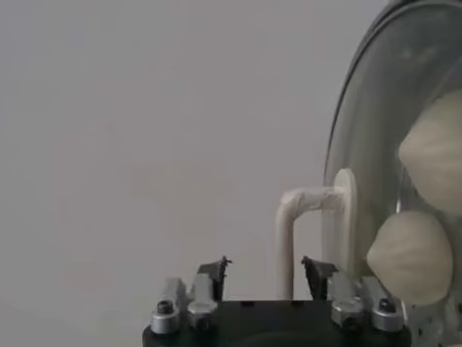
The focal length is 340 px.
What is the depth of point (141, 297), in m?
0.513
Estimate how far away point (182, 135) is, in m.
0.518
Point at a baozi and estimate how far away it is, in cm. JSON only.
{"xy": [409, 254], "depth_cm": 25.4}
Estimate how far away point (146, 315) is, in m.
0.514
